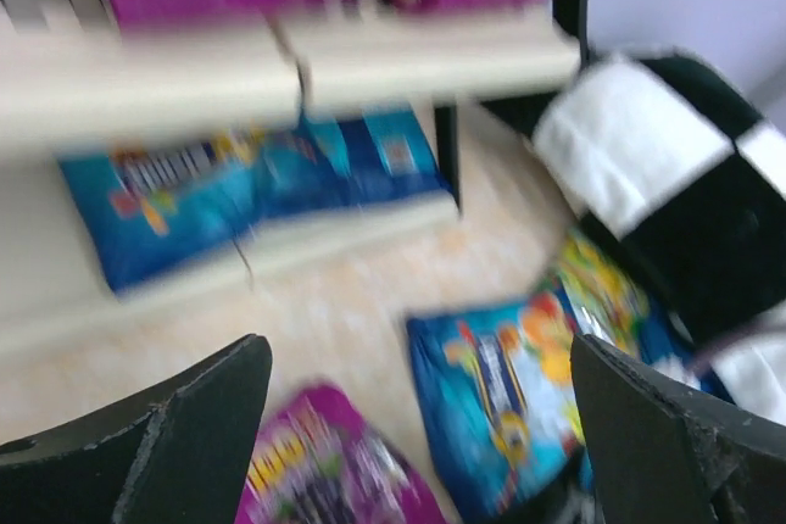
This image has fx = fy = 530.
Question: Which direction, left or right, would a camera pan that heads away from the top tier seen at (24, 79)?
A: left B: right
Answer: B

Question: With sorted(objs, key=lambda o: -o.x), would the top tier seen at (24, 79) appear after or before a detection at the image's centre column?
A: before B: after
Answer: B

